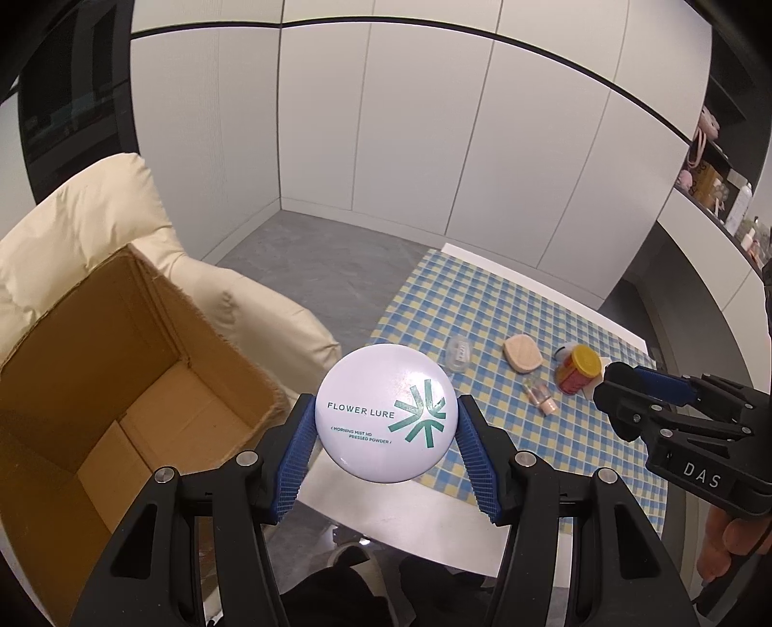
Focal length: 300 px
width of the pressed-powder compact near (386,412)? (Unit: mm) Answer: Approximately 56 mm.
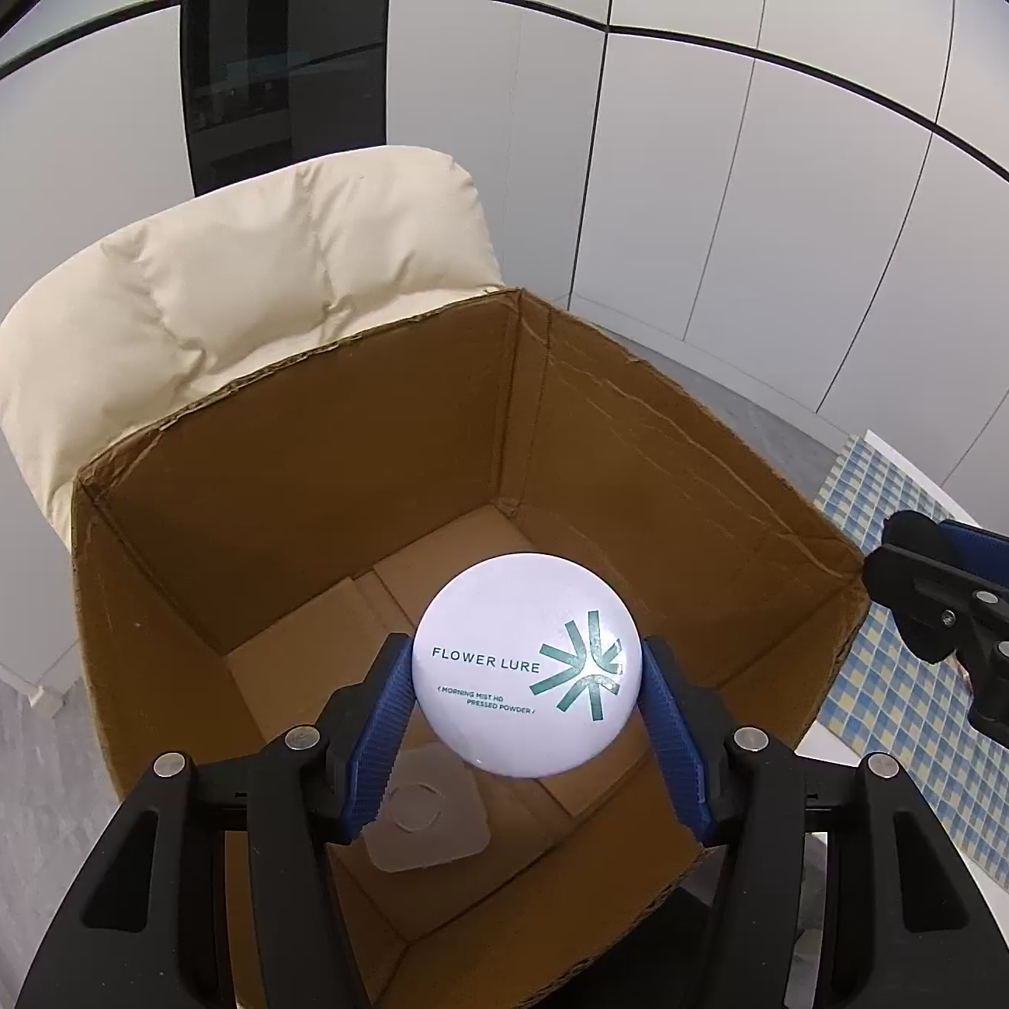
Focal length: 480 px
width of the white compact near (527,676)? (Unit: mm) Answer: Approximately 56 mm.
